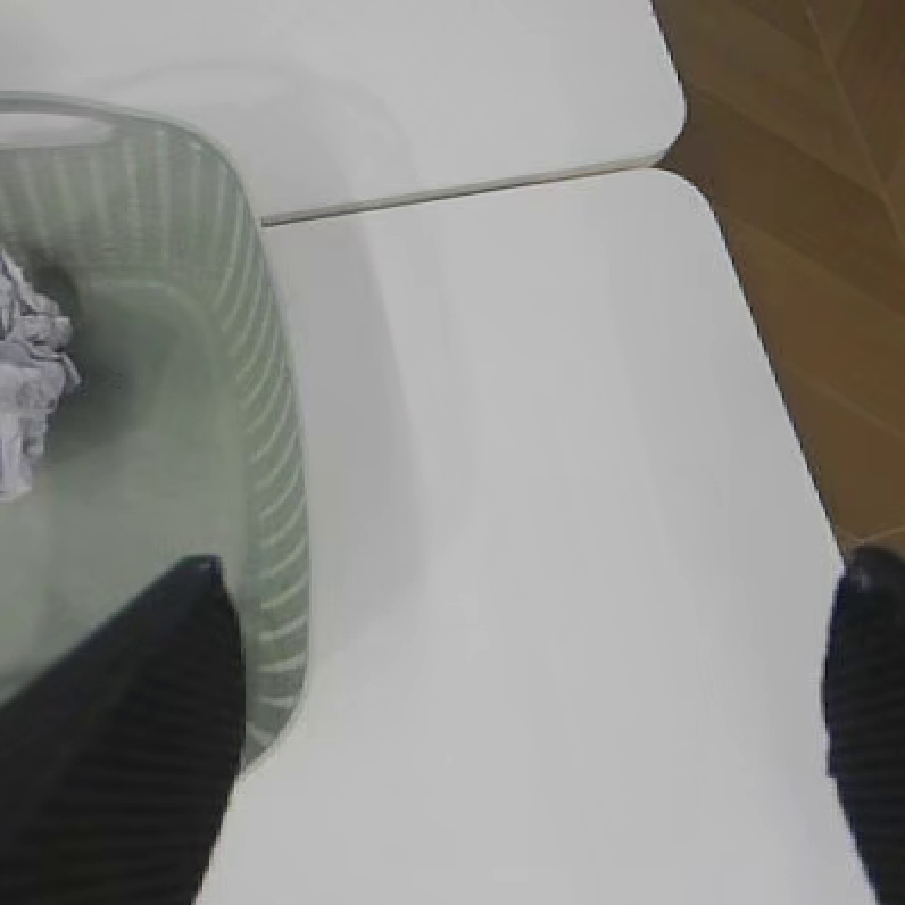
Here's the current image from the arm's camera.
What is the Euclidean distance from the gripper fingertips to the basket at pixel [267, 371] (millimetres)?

271 millimetres

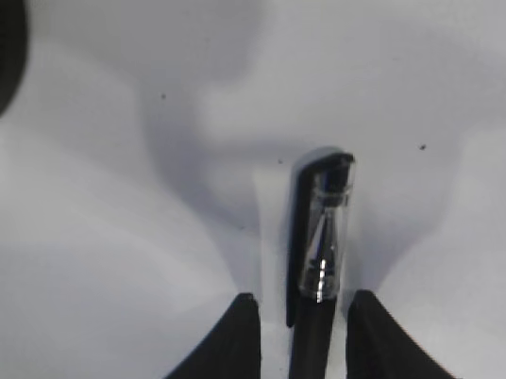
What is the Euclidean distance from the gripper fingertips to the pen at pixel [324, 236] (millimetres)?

22 millimetres

